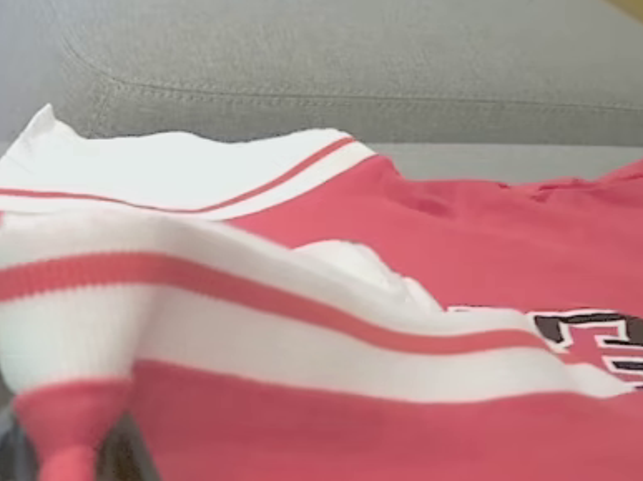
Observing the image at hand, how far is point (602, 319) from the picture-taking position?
27.7 centimetres

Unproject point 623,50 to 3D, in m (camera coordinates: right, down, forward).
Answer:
(0.215, -0.138, 0.725)

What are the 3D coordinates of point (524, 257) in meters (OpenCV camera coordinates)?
(0.065, 0.007, 0.306)

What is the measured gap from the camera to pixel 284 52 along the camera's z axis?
1.886 feet

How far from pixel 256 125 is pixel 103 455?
47.1 centimetres

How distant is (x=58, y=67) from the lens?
0.55 metres

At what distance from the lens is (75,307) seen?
93 mm

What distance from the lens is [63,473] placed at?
0.256 feet

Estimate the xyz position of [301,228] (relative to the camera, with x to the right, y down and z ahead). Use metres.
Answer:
(-0.007, -0.004, 0.294)

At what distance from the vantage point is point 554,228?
0.34m

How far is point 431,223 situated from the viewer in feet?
1.03

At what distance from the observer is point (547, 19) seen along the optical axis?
726mm

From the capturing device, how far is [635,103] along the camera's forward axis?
26.92 inches

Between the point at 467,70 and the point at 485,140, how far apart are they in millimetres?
49
